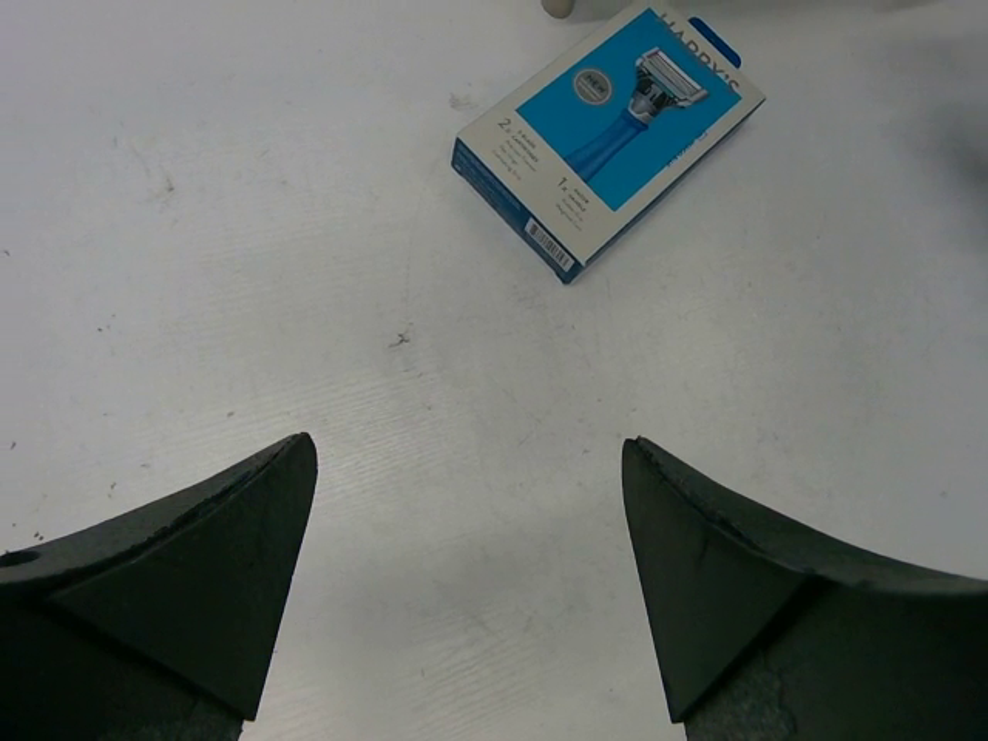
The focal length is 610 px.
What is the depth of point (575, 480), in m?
0.369
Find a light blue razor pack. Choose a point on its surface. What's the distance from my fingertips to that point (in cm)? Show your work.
Where the fingertips would meet: pixel (470, 447), depth ≈ 14.9 cm
Light blue razor pack: pixel (571, 158), depth ≈ 37.5 cm
Ahead = object depth - fingertip depth = 37.5 - 14.9 = 22.6 cm
Right of the fingertips ≈ 5.5 cm
Down from the fingertips ≈ -15.3 cm
Straight-line distance = √(ahead² + right² + down²) = √(22.6² + 5.5² + (-15.3)²) = 27.8 cm
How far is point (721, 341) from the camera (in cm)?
40.4
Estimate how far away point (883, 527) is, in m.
0.396
